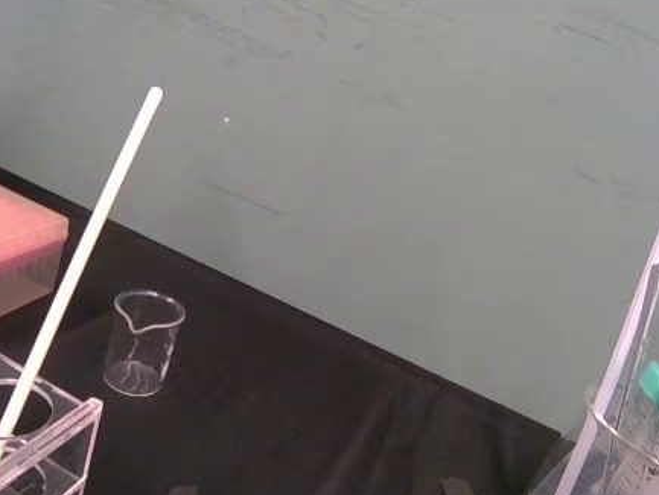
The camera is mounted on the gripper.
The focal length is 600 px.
Question: What's nearer the camera in this picture, the rack near (x=58, y=482) or the surface at (x=513, y=357)? Reply in plain English. (Use "unknown" if it's out of view.)
Answer: The rack near (x=58, y=482) is in front.

